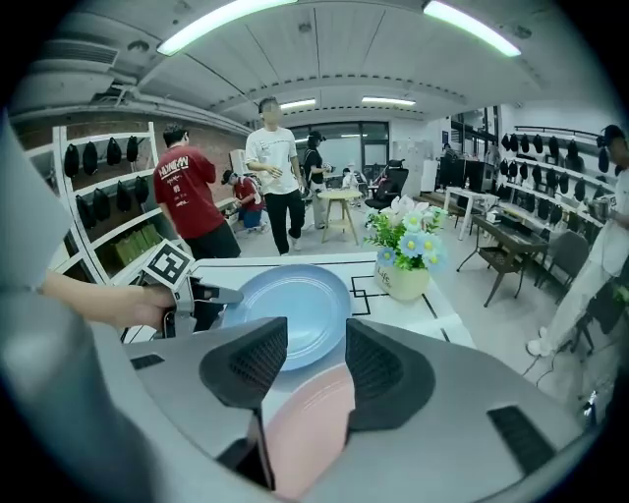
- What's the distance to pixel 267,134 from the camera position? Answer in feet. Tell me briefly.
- Around 4.0 feet.
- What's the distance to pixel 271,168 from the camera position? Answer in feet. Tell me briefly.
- Around 3.9 feet.
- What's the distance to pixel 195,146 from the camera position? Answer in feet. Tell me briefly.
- Around 7.0 feet.
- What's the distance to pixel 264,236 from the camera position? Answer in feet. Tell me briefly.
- Around 9.1 feet.
